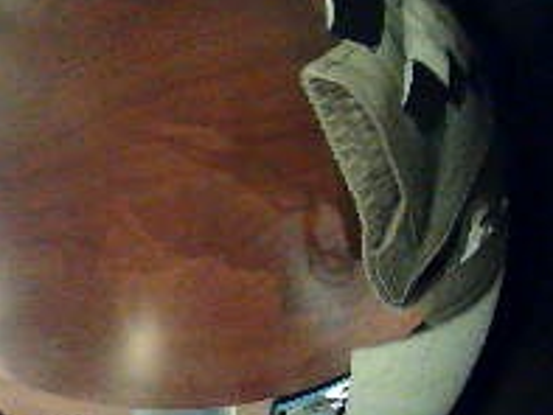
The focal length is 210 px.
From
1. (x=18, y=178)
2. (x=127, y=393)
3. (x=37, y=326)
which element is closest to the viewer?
(x=18, y=178)

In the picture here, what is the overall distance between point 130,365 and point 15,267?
0.12 meters

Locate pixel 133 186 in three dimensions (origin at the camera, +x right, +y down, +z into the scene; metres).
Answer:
(-0.067, -0.011, 0.087)

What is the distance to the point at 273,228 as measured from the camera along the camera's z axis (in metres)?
0.12

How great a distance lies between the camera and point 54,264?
0.248ft

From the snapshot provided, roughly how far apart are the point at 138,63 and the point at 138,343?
17.8 centimetres

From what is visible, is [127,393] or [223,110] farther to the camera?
[127,393]

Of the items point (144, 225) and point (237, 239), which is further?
point (237, 239)

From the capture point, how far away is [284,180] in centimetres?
11.6

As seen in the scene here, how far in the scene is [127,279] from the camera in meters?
0.10

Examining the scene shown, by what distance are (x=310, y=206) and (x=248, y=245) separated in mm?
39

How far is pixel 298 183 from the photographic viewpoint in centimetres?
11.9

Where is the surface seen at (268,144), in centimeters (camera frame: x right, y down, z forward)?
(-0.3, -3.0, 10.8)

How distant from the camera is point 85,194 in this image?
0.252 ft

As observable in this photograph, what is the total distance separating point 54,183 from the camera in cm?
6.7

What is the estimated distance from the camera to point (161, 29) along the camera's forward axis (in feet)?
0.25

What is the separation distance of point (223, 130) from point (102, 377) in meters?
0.22

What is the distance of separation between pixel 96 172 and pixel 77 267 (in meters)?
0.06

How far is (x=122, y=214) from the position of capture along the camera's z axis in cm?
8.7

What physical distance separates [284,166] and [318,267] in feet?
0.21

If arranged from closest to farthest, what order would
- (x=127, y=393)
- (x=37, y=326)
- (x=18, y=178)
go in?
(x=18, y=178) → (x=37, y=326) → (x=127, y=393)

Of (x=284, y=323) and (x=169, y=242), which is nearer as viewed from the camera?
(x=169, y=242)

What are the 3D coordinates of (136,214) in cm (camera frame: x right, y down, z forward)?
(-6.8, 0.4, 9.0)
